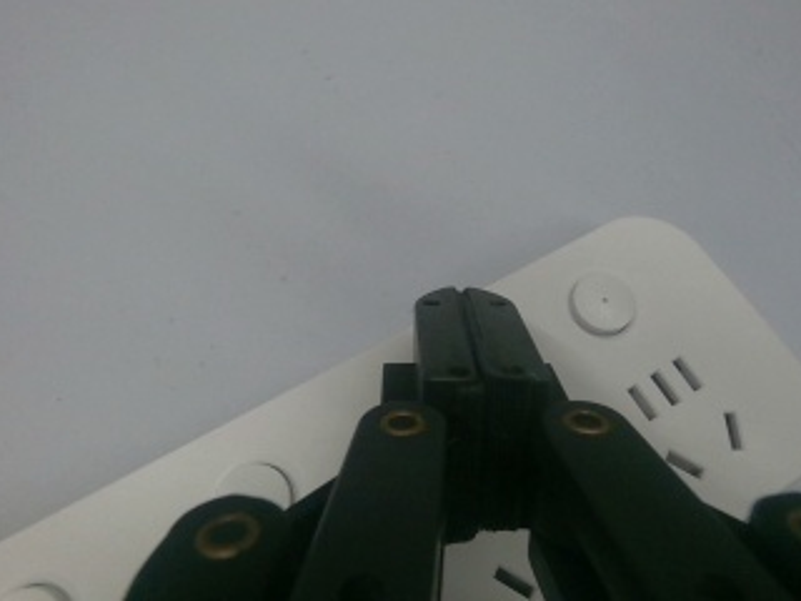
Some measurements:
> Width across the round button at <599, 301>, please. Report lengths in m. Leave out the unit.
0.015
